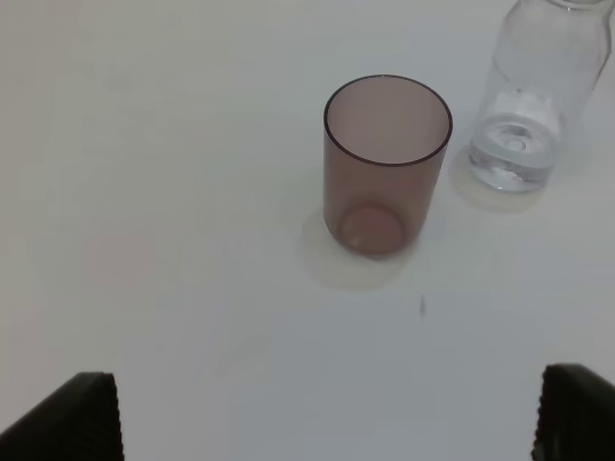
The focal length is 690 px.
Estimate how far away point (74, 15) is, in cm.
57.4
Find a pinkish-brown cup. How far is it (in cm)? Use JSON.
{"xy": [386, 167], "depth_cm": 33.7}
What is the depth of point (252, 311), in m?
0.392
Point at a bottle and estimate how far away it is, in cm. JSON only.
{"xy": [540, 70], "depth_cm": 39.1}
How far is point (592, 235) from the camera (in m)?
0.429
